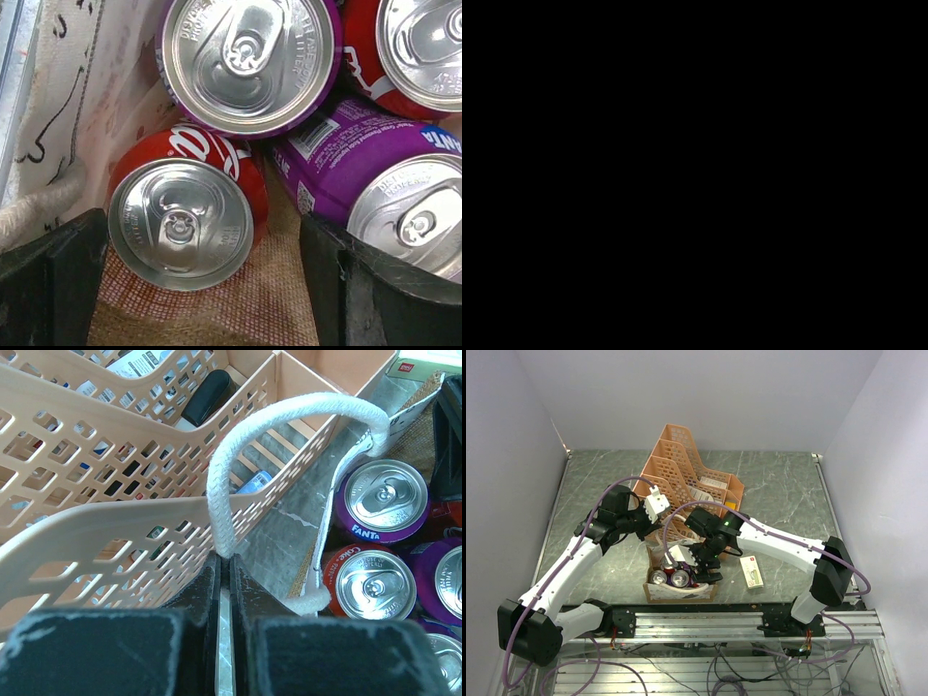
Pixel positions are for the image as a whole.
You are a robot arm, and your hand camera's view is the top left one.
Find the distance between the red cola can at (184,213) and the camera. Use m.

0.132 metres

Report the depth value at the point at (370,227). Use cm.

12.9 centimetres

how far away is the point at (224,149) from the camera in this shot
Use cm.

13.7 centimetres

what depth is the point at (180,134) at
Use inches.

5.3 inches

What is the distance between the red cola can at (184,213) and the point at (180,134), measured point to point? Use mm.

26 millimetres

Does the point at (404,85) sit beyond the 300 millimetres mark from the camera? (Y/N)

N

